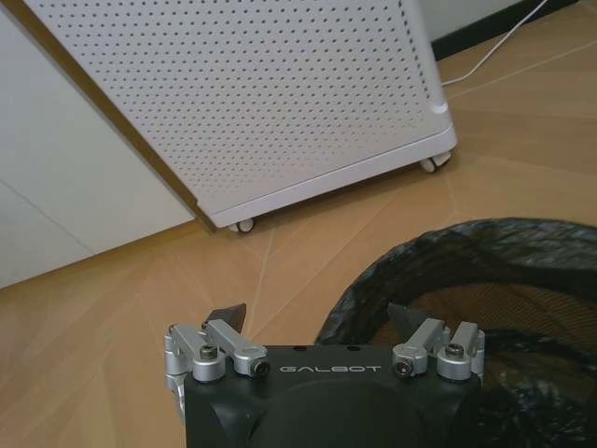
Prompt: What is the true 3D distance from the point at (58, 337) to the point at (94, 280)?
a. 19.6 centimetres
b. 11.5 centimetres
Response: a

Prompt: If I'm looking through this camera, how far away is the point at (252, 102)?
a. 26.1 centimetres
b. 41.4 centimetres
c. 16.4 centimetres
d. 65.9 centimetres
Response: d

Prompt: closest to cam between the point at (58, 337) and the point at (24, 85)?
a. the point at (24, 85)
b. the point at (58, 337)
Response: a

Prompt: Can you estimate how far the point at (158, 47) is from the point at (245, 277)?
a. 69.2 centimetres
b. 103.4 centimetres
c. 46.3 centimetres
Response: c

